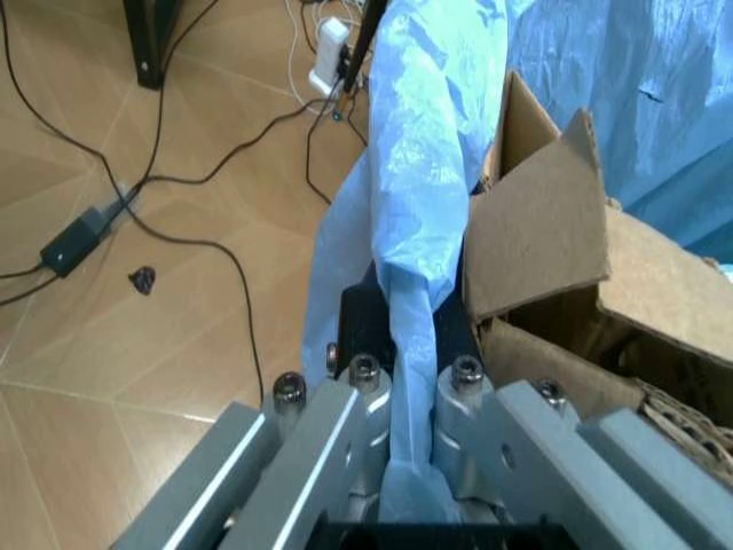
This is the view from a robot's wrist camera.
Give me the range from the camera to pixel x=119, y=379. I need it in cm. 75.6 cm.
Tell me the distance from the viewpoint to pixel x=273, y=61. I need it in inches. 48.4 in.
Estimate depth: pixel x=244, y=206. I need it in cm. 99.2 cm.
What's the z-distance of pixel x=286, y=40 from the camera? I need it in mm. 1284 mm.
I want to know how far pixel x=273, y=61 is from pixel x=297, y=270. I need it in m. 0.602 m.
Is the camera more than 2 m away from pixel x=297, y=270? No.
